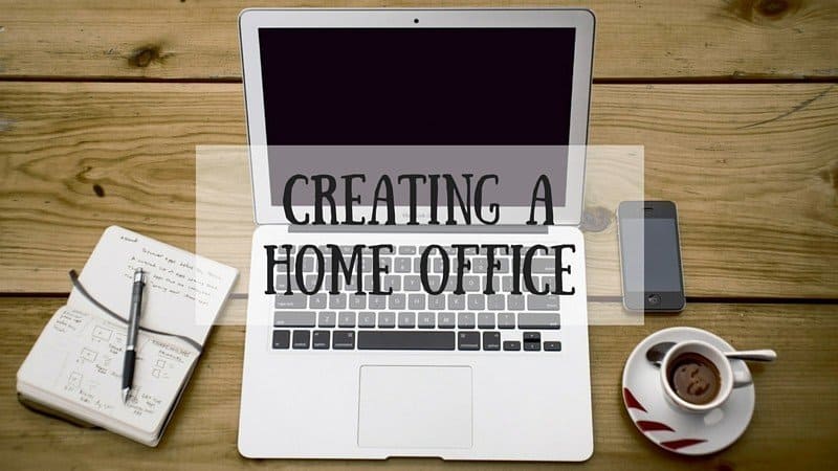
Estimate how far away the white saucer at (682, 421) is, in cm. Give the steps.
Opposite edges: (620, 390), (755, 390)
Physical size parallel to the image plane ≈ 13.7 cm
Size in the image = 755 - 620 = 135 px
Focal length ≈ 760 px
Depth = focal length * physical size / size in the image = 760 * 13.7 / 135 = 77.1 cm
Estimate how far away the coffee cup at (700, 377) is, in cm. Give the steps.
Opposite edges: (660, 377), (751, 377)
Physical size parallel to the image plane ≈ 8.9 cm
Size in the image = 751 - 660 = 91 px
Depth = focal length * physical size / size in the image = 760 * 8.9 / 91 = 74.3 cm
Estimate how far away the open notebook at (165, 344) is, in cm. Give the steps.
Opposite edges: (165, 243), (80, 424)
Physical size parallel to the image plane ≈ 21.2 cm
Size in the image = sqrt((165 - 80)^2 + (424 - 243)^2) = 200 px
Depth = focal length * physical size / size in the image = 760 * 21.2 / 200 = 80.6 cm
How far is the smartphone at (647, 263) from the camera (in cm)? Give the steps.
Opposite edges: (646, 200), (655, 312)
Physical size parallel to the image plane ≈ 12.5 cm
Size in the image = sqrt((655 - 646)^2 + (312 - 200)^2) = 112 px
Depth = focal length * physical size / size in the image = 760 * 12.5 / 112 = 84.8 cm
